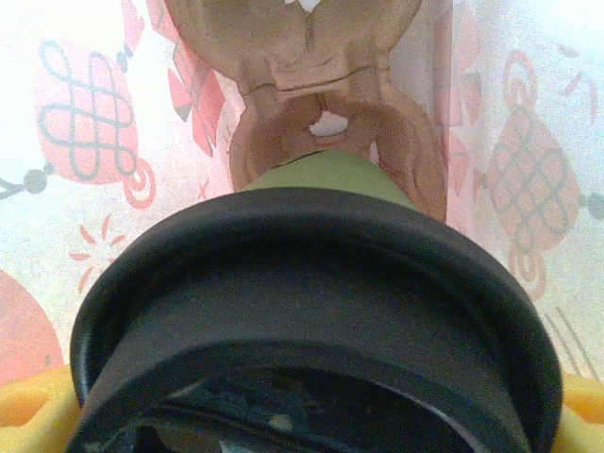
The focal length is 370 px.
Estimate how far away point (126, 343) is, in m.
0.062
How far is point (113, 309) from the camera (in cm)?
6.9
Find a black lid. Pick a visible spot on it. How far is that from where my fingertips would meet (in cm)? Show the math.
Where the fingertips would meet: at (304, 370), depth ≈ 9.3 cm
Black lid: at (310, 302), depth ≈ 5.4 cm
Ahead = object depth − fingertip depth = 5.4 − 9.3 = -3.9 cm
Right of the fingertips ≈ 0.1 cm
Down from the fingertips ≈ -2.5 cm
Distance = √(ahead² + right² + down²) = √((-3.9)² + 0.1² + (-2.5)²) = 4.6 cm
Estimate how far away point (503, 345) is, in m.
0.067
